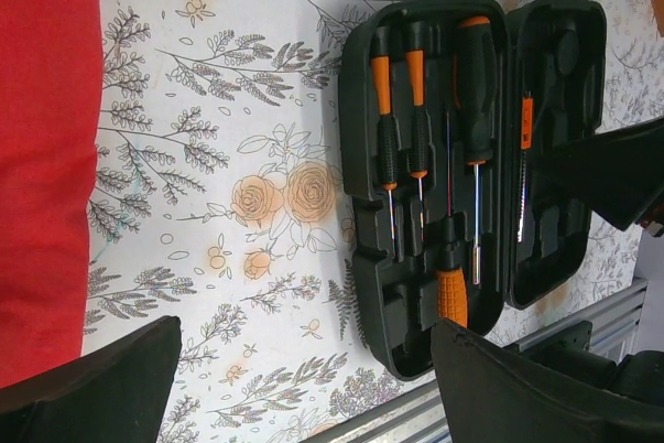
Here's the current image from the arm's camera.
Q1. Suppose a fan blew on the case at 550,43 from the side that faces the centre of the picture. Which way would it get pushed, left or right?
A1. Right

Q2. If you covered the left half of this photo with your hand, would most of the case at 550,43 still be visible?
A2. Yes

